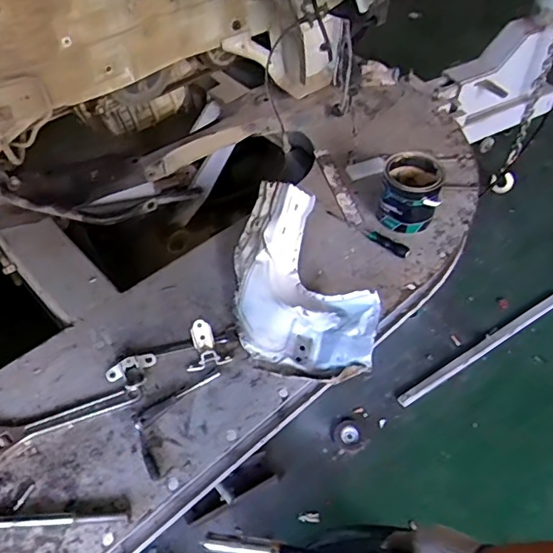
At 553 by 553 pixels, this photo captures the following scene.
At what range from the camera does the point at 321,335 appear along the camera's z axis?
1217 mm

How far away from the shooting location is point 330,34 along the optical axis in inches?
42.01

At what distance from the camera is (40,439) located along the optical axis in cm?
110.3

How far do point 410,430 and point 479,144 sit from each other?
1.116m

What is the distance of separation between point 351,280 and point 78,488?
0.783 meters

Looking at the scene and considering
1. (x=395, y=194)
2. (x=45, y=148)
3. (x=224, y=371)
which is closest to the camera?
(x=224, y=371)

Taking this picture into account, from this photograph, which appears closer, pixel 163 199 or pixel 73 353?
pixel 73 353

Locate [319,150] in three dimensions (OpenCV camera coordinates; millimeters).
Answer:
(135, -395, 1712)

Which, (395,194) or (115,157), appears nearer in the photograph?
(115,157)

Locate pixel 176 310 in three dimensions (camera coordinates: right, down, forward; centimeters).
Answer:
(-24.2, 8.3, 131.5)

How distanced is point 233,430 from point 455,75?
1496 millimetres

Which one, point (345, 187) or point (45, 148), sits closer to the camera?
point (345, 187)

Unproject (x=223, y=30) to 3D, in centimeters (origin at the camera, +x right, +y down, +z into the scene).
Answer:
(-9.8, -45.4, 102.0)

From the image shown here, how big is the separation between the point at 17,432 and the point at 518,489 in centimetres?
133.7

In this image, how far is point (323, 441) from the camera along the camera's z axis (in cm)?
162.4

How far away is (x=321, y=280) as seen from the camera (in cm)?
138.0

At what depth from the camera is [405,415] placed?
1.679 metres

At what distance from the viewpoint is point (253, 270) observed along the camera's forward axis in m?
1.295

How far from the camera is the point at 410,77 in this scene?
1.889 metres

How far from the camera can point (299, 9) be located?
3.123ft

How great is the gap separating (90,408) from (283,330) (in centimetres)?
44.6

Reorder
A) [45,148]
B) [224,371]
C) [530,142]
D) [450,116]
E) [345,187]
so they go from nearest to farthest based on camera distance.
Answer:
1. [224,371]
2. [345,187]
3. [450,116]
4. [45,148]
5. [530,142]

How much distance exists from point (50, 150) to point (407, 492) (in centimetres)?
173.3
